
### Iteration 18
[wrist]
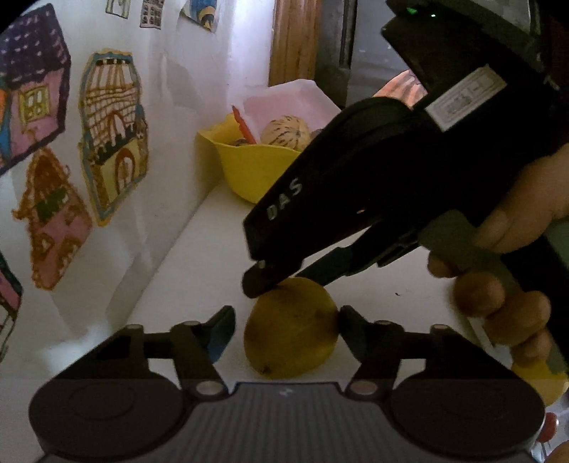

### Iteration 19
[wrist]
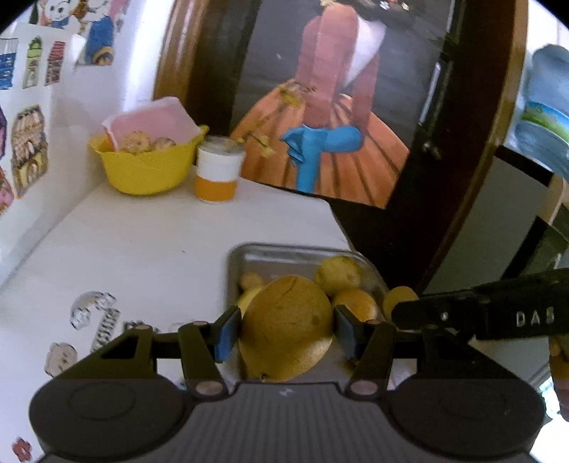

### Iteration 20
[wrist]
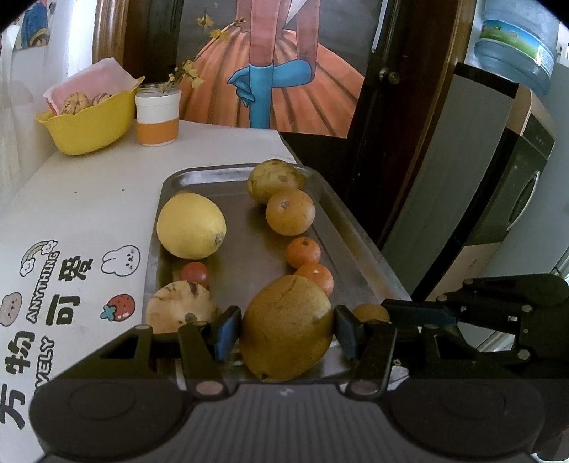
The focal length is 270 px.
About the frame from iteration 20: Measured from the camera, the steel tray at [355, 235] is 0.264 m away.
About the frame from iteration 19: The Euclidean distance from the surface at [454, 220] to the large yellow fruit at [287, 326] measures 0.832 m.

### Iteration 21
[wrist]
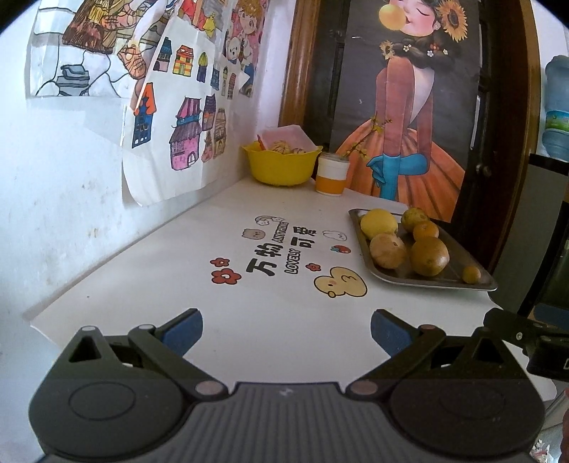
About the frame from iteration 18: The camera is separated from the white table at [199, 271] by 0.230 m.
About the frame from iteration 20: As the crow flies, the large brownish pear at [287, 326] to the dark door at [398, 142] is 0.879 m.
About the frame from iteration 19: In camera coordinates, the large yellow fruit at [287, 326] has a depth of 0.131 m.
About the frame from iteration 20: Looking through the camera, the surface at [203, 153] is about 0.402 m away.
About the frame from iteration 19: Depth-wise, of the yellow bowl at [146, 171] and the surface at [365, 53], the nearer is the yellow bowl at [146, 171].
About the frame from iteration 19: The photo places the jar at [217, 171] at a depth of 0.419 m.
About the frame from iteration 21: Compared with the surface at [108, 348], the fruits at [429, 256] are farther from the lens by 0.232 m.
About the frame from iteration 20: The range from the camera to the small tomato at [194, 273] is 0.193 m.
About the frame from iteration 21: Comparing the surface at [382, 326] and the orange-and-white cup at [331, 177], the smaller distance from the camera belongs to the surface at [382, 326].
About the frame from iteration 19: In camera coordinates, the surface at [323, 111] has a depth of 0.716 m.
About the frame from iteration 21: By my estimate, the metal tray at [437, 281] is 0.297 m from the camera.
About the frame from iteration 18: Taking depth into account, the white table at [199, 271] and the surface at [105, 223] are 0.110 m apart.
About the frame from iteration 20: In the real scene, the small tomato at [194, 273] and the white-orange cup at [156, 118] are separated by 0.329 m, point to point.
